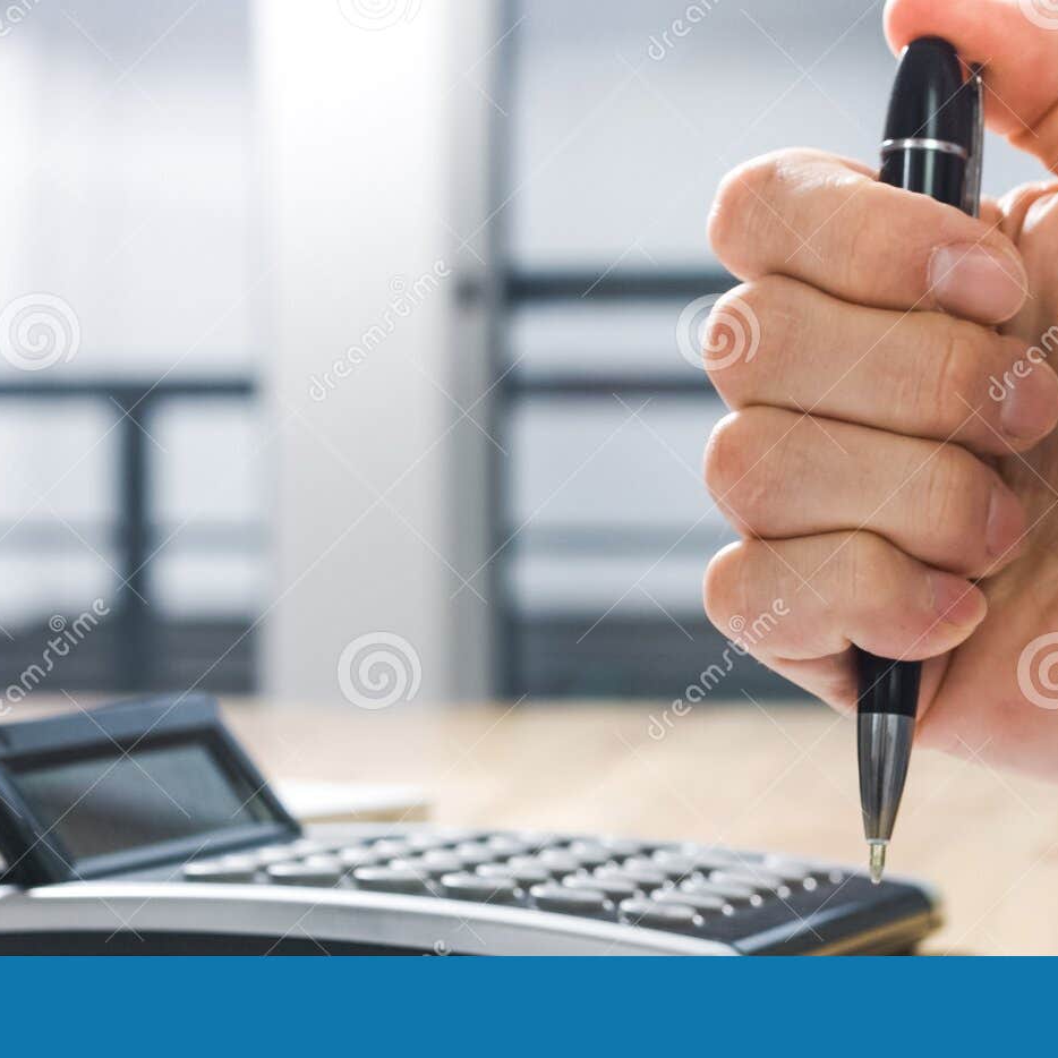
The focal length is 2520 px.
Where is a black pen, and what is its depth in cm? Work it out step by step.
Pixel: (939, 175)
Opposite edges: (875, 877), (939, 44)
Span in the image = sqrt((939 - 875)^2 + (877 - 44)^2) = 835 px
True span ≈ 13.8 cm
Depth = focal length * true span / span in the image = 2520 * 13.8 / 835 = 41.6 cm
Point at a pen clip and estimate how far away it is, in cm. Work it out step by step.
Pixel: (975, 145)
Opposite edges: (974, 216), (980, 64)
Span in the image = sqrt((980 - 974)^2 + (216 - 64)^2) = 152 px
True span ≈ 2.6 cm
Depth = focal length * true span / span in the image = 2520 * 2.6 / 152 = 43.1 cm
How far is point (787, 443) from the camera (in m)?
0.45
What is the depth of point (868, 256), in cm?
43.4
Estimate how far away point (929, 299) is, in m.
0.43
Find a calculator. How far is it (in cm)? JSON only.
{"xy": [289, 885], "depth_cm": 39.3}
